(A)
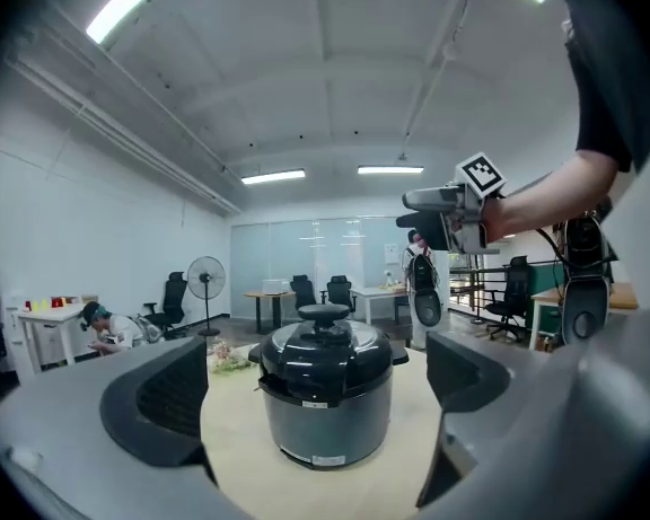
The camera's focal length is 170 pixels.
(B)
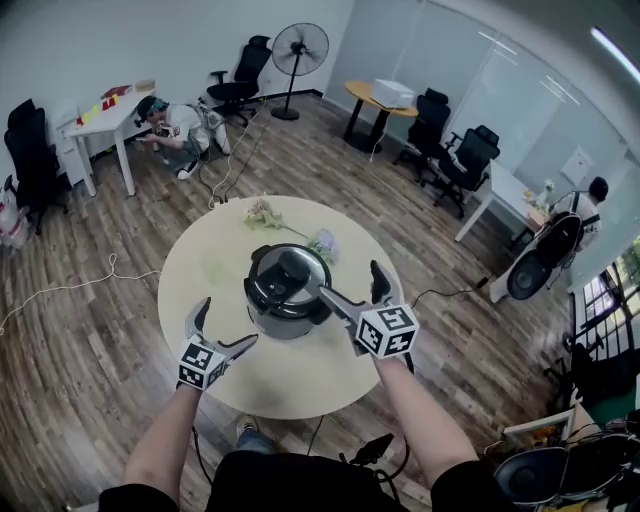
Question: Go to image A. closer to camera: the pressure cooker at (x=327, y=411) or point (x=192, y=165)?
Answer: pressure cooker at (x=327, y=411)

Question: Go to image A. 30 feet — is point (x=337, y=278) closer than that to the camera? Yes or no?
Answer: Yes.

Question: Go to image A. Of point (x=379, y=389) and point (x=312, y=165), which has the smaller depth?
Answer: point (x=379, y=389)

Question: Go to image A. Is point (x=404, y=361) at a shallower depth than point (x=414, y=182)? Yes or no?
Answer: Yes.

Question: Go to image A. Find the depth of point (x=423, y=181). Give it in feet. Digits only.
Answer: 13.3

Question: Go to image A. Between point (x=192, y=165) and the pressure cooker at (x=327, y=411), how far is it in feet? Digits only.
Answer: 14.9

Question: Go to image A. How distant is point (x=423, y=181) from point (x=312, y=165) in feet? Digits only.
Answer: 10.1

